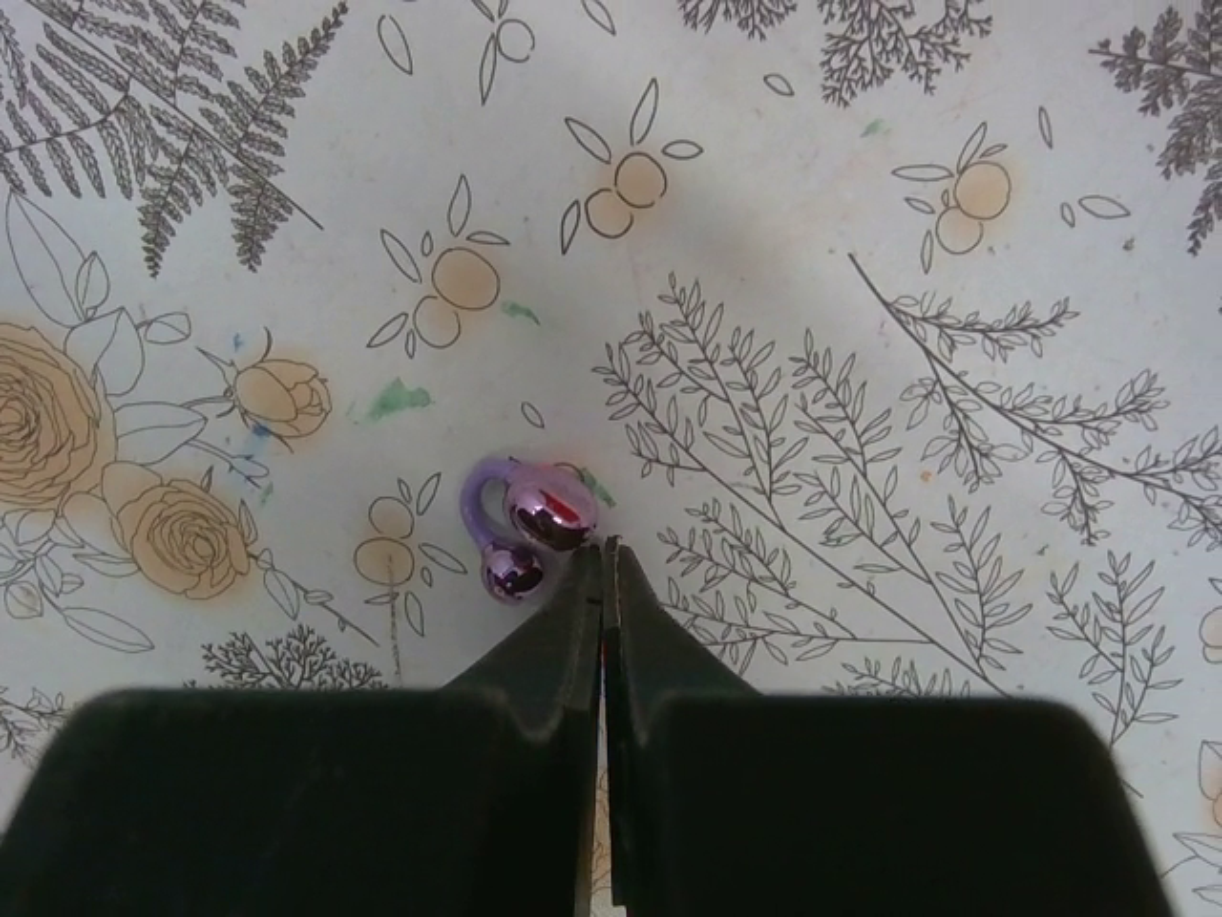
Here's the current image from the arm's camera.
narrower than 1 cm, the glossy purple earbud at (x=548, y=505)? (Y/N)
N.

